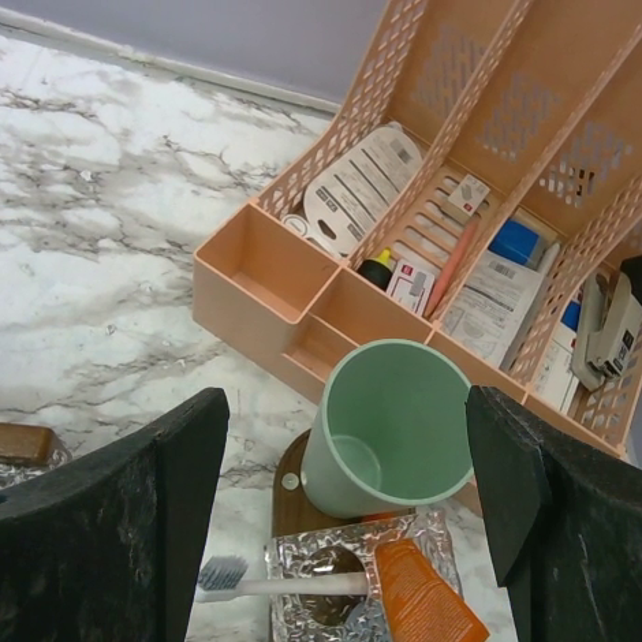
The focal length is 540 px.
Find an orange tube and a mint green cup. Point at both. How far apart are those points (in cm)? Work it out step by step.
Orange tube: pixel (430, 620), depth ≈ 23.9 cm
Mint green cup: pixel (388, 443), depth ≈ 36.9 cm
Difference in the image plane ≈ 5.5 cm
Depth difference = 36.9 - 23.9 = 13.0 cm
Straight-line distance = √(difference in the image plane² + depth difference²) = √(5.5² + 13.0²) = 14.1 cm
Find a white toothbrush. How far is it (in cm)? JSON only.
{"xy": [219, 583], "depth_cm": 20.9}
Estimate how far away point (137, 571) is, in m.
0.089
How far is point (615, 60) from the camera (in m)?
0.383
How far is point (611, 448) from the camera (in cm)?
37.9
